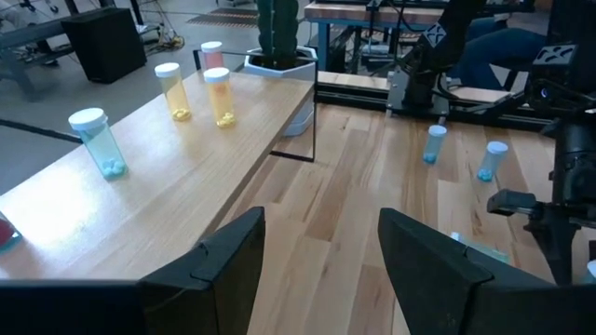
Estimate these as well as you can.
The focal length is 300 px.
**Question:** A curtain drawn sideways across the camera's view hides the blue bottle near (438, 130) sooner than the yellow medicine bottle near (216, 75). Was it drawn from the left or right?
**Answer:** Right.

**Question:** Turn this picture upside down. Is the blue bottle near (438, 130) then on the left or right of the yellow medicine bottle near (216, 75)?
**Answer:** Left.

